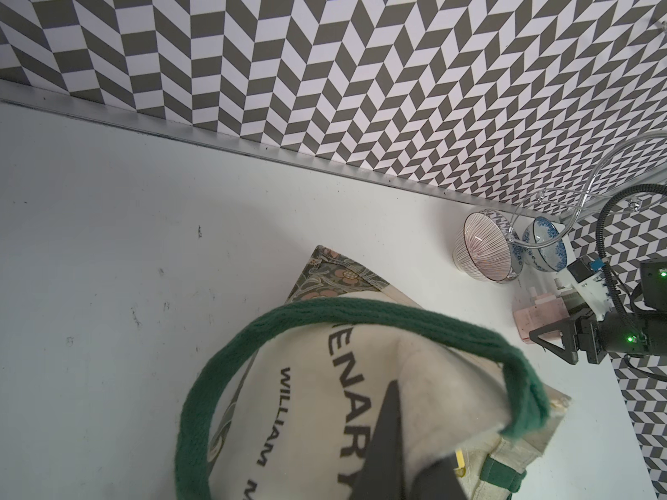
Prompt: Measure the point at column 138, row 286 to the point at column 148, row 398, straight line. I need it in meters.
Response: 0.097 metres

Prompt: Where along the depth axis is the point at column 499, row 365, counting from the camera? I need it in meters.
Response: 0.080 metres

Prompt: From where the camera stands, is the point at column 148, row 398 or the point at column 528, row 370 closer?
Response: the point at column 528, row 370

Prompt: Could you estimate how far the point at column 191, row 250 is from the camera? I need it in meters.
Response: 0.326 metres

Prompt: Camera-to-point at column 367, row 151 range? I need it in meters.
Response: 0.448 metres

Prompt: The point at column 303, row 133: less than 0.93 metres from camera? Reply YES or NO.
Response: YES

